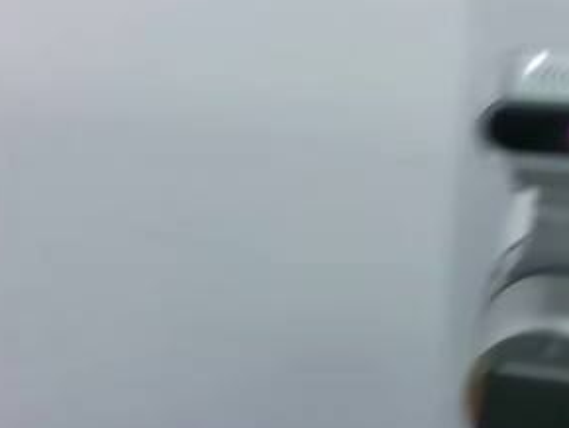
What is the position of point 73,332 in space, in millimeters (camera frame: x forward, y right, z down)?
(821, -146, 82)

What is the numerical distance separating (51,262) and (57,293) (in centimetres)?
2.2

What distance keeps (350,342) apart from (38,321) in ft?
0.71

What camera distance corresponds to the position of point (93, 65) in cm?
79.1

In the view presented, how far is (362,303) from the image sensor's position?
827 mm

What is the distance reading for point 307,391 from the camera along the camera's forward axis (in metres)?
0.84

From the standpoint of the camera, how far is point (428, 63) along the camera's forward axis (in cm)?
80.1

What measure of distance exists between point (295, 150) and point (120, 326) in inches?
6.77

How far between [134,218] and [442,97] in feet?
0.73

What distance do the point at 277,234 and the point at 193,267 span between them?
6.2cm

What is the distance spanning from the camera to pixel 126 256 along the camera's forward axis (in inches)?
32.00

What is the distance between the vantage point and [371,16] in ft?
2.61

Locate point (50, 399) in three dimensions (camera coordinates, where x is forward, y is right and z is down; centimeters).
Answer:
(83.0, -16.5, 13.0)

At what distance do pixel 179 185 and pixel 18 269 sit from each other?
0.409 feet

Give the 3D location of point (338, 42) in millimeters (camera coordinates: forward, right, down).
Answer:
(797, 36, -113)

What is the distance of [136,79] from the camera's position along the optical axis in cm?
79.4

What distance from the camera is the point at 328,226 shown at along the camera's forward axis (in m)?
0.82

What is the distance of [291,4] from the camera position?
792mm
